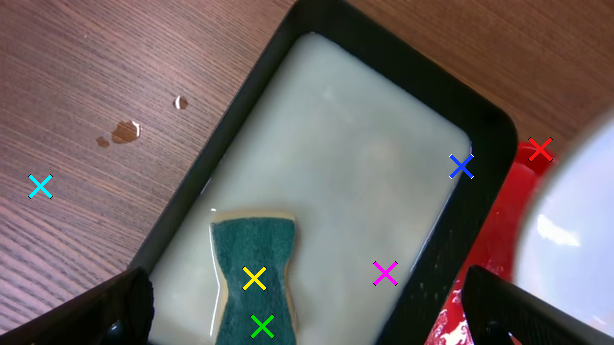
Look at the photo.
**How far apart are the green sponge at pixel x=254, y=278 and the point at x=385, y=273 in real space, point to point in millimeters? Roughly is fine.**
104 millimetres

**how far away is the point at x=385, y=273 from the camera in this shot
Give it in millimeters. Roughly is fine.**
241 millimetres

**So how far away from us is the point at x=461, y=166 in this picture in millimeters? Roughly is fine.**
256 millimetres

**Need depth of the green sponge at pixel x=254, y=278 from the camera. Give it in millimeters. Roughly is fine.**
197 millimetres

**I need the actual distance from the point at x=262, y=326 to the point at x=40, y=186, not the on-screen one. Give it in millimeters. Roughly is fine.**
174 millimetres

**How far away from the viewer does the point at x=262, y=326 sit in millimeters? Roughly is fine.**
196 millimetres

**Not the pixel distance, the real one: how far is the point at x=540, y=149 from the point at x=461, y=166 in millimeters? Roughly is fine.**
65 millimetres

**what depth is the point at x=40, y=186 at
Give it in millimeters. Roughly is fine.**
205 millimetres

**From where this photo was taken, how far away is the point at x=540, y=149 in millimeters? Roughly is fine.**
252 millimetres

